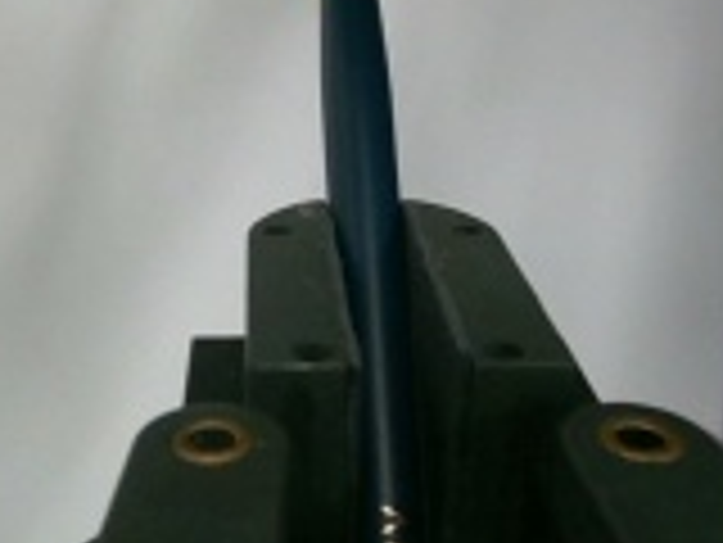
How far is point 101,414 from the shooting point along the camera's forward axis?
0.581ft

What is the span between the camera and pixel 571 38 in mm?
272

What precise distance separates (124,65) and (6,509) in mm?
106

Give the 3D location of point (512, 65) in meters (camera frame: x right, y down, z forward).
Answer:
(0.039, -0.054, 0.259)

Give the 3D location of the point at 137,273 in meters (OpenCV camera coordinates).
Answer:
(-0.045, 0.000, 0.194)

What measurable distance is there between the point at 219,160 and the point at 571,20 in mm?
118

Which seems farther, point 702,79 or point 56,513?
point 702,79

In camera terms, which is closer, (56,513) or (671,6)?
(56,513)

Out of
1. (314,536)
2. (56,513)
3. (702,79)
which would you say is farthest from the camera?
(702,79)

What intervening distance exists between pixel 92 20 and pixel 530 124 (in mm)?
111

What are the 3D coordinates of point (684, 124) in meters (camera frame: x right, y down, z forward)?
(0.085, -0.039, 0.266)

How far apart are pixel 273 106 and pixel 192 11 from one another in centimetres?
3.4

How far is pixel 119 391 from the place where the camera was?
180 millimetres

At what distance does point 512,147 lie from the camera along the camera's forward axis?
0.243 m

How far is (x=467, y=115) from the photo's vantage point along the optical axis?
0.801 ft

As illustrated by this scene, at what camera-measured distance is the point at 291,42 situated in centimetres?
24.0

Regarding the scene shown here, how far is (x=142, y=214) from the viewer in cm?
20.2

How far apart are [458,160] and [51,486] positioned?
120 mm

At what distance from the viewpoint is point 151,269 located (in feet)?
0.643

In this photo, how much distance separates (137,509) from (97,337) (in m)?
0.128

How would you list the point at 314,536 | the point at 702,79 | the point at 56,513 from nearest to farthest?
the point at 314,536, the point at 56,513, the point at 702,79

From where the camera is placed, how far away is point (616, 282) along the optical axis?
23.0 cm
